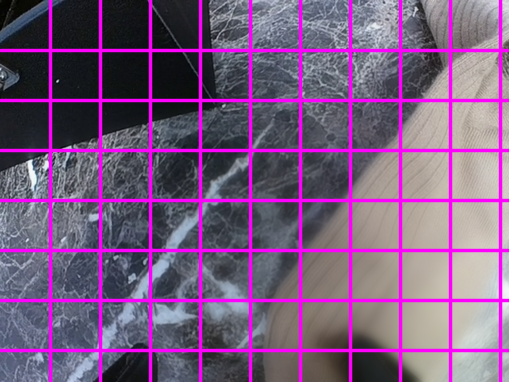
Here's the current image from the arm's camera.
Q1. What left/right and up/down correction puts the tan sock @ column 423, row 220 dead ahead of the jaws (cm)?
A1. right: 6.2 cm, up: 4.1 cm

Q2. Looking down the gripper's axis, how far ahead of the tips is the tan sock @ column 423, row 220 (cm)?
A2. roughly 2.0 cm

